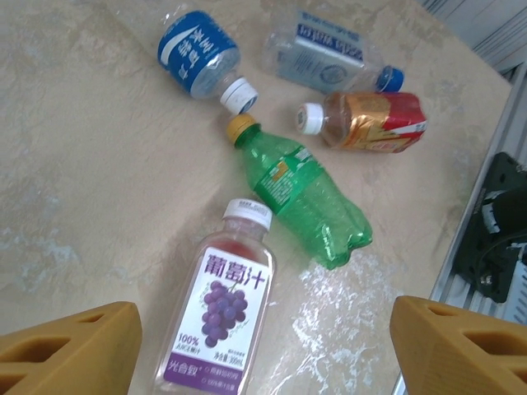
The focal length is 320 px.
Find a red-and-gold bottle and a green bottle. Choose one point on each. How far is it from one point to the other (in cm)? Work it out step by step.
Red-and-gold bottle: pixel (370, 122), depth ≈ 31.1 cm
Green bottle: pixel (305, 202), depth ≈ 26.3 cm
Difference in the image plane ≈ 10.4 cm
Depth difference = 31.1 − 26.3 = 4.8 cm
Total distance = √(difference in the image plane² + depth difference²) = √(10.4² + 4.8²) = 11.5 cm
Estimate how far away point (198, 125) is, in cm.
31.4
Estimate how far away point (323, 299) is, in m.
0.301
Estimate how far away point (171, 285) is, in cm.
26.4
